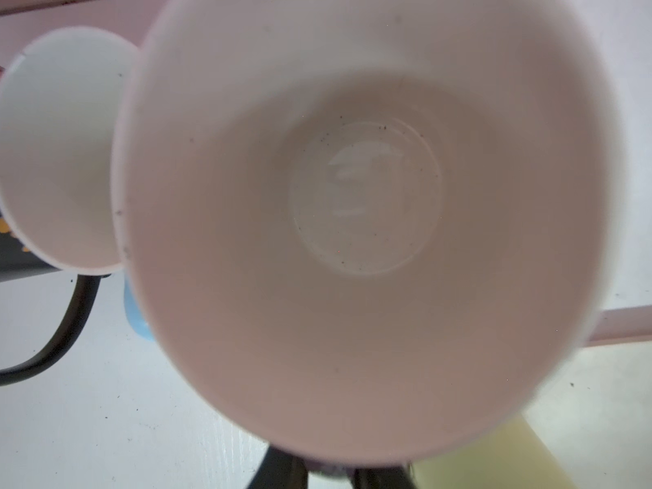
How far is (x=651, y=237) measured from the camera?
0.171 metres

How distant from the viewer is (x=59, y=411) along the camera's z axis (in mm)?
241

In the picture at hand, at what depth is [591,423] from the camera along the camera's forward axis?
183 mm

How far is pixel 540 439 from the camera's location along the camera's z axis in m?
0.189

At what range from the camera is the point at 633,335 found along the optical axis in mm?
175

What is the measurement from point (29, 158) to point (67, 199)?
18mm

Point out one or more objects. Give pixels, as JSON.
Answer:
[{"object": "lavender mug", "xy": [358, 212]}]

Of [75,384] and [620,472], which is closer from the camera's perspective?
[620,472]

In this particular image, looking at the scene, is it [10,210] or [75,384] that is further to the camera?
[75,384]

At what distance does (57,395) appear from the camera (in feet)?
0.785

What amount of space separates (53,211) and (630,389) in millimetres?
336

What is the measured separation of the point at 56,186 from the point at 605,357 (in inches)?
12.66

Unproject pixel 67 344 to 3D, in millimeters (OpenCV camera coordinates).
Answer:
(-164, 59, 176)

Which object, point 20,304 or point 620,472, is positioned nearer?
point 620,472

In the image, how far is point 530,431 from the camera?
0.620 ft

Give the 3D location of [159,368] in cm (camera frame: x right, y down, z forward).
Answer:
(-13.4, 9.3, 22.4)

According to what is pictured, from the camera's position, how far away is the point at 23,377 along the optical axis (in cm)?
15.5

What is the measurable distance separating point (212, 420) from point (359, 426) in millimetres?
203
